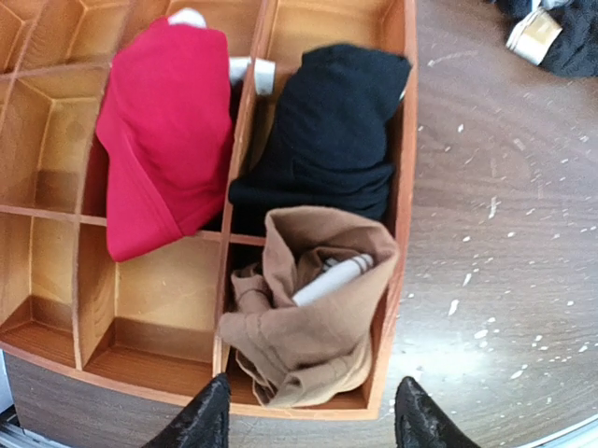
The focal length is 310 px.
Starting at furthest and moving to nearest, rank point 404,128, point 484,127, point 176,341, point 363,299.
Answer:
point 484,127, point 176,341, point 404,128, point 363,299

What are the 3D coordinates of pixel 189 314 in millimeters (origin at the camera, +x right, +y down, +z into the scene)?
(-75, 51, 185)

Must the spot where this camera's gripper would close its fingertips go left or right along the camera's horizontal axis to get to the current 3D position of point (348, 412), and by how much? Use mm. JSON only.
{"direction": "right", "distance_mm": 20}

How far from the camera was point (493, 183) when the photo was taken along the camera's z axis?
0.206 m

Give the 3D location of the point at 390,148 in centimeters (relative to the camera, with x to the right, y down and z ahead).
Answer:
(4.3, -4.4, 15.7)

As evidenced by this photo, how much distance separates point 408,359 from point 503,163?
0.164 meters

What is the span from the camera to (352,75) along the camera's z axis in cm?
12.3

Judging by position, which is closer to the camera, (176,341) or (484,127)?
(176,341)

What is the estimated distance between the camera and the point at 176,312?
7.26 inches

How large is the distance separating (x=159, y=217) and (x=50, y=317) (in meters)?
0.155

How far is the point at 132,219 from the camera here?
0.398 ft

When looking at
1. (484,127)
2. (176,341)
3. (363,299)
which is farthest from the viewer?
(484,127)

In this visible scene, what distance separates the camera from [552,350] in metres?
0.218

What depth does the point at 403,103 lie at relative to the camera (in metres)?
0.148

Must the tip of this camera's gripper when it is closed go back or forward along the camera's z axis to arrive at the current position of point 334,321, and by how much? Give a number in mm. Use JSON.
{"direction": "forward", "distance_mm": 18}

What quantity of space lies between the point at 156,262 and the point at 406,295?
6.47 inches

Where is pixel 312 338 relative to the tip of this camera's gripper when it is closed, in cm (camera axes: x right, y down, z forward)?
(0.1, -1.3, 2.0)

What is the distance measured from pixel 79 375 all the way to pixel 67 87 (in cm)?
18.9

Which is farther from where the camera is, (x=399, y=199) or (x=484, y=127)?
(x=484, y=127)

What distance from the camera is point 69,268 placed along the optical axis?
0.176 m

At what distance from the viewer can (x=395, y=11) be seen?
0.166 metres

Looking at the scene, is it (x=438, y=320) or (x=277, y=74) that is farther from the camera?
(x=438, y=320)

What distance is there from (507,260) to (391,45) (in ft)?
0.582

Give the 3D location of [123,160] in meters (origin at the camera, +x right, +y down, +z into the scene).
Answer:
(-0.079, -0.031, 0.116)

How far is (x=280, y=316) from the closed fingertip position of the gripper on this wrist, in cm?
3.1

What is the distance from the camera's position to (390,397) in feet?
0.660

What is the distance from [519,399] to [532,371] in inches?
1.09
